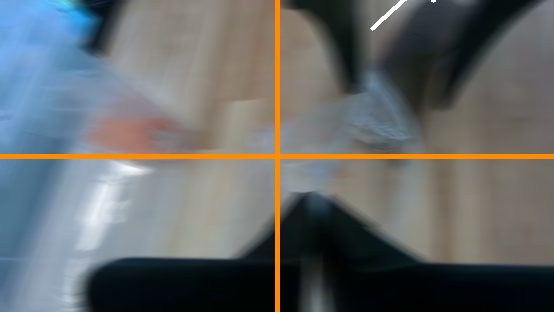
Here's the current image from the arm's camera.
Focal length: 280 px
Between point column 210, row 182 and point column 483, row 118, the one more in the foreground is point column 483, row 118.
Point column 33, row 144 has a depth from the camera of 37.6 cm.
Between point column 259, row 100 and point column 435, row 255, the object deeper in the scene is point column 259, row 100.
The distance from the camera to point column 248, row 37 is 31.6 cm.
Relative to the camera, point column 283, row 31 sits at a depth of 29.6 cm.
